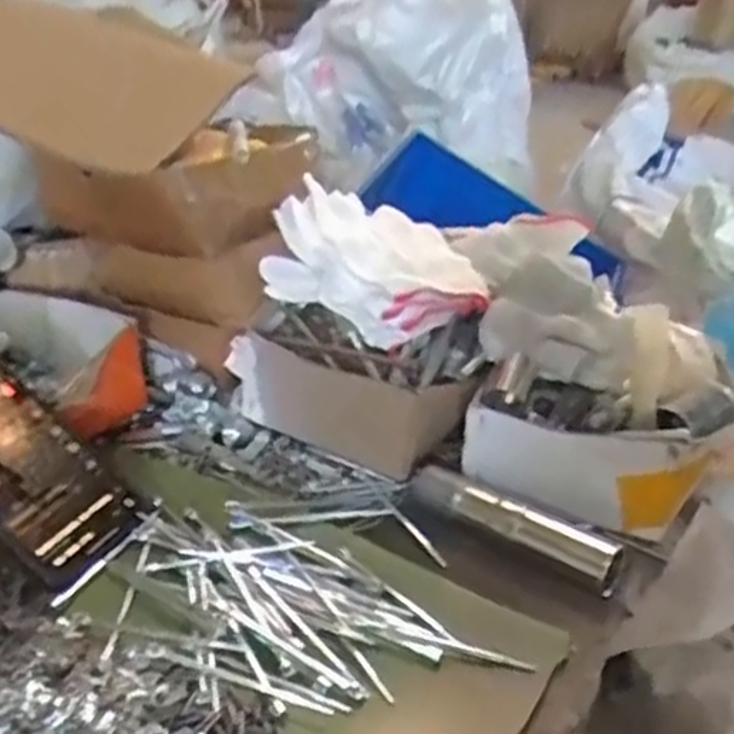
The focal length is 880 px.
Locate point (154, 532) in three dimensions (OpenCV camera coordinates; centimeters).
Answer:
(-11.6, 9.0, 47.7)

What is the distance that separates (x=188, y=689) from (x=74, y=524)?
122 mm

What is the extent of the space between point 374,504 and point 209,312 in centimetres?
19.5

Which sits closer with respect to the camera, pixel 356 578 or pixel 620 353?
pixel 356 578

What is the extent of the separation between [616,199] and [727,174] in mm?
363

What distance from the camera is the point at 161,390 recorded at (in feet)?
2.007

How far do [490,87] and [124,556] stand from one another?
4.621 feet

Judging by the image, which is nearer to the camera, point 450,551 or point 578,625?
point 578,625

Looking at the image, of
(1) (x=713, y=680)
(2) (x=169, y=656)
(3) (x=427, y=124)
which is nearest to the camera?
(2) (x=169, y=656)

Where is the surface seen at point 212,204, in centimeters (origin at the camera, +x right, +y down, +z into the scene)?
(-10.0, -10.6, 57.3)

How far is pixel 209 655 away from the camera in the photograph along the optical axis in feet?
1.315

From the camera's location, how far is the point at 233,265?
1.944 feet

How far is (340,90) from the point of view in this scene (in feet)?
5.587

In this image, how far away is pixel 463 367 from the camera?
545 mm

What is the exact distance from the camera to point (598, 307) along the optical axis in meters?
0.532

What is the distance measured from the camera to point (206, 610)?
423 mm

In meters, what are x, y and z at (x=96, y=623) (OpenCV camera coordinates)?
(-0.129, 0.123, 0.419)

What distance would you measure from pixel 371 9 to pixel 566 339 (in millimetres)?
1159

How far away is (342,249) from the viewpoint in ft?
1.851

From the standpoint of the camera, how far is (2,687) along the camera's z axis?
0.377 meters

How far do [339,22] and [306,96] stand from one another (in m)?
0.158

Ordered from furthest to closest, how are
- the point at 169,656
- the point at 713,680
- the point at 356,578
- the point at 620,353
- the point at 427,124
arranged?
the point at 427,124
the point at 713,680
the point at 620,353
the point at 356,578
the point at 169,656
